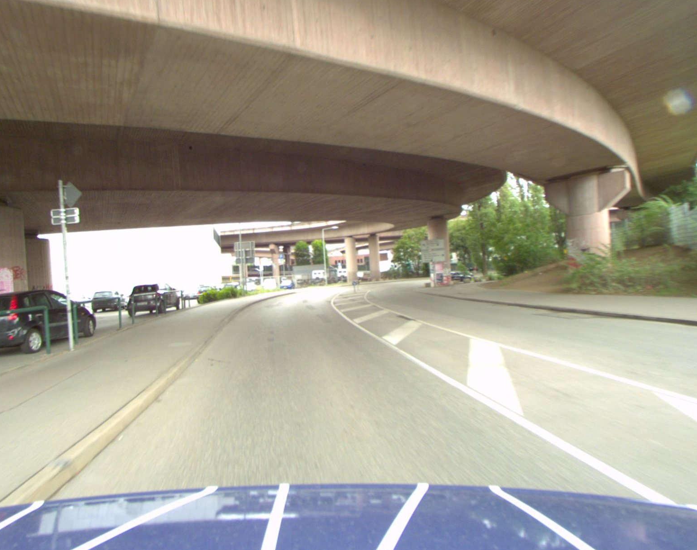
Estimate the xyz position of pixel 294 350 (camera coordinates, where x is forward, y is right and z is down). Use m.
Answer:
(9.10, -1.29, 1.70)

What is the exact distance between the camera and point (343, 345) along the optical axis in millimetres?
9950

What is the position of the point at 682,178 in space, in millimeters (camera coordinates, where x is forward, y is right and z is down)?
(54044, 37243, -10978)

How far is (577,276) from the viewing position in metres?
22.4

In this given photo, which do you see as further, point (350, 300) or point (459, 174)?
point (459, 174)

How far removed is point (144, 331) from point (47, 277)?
39.4 feet

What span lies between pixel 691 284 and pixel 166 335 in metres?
20.7

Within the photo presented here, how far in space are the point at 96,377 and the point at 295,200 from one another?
56.6 ft

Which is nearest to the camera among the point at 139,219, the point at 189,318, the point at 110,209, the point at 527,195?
the point at 189,318

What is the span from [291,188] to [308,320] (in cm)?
799

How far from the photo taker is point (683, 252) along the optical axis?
23.7 m

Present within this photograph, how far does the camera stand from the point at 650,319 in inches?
506

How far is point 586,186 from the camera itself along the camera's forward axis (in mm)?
24944

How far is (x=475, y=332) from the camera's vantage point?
1157cm

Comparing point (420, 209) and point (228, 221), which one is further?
point (420, 209)

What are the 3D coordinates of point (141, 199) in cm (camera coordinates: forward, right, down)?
(1635, -894, -325)

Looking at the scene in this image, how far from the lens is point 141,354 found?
320 inches

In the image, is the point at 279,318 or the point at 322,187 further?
the point at 322,187

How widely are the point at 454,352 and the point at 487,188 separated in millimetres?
41109

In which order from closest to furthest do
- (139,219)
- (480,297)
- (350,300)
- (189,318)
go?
(189,318) → (139,219) → (480,297) → (350,300)

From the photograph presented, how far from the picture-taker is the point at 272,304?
79.2 feet

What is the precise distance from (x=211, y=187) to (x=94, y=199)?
480 centimetres

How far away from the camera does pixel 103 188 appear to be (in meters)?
14.6
